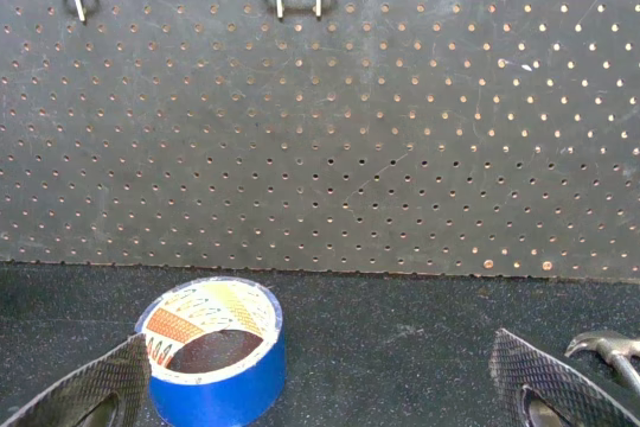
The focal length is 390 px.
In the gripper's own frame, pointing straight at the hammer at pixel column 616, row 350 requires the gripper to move down.
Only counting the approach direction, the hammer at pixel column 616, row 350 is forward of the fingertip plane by 11.7 cm.
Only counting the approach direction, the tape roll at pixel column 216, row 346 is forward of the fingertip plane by 13.2 cm.
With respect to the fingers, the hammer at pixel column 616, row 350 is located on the right.
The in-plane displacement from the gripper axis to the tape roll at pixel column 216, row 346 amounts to 8.0 cm to the left and 14.6 cm down.
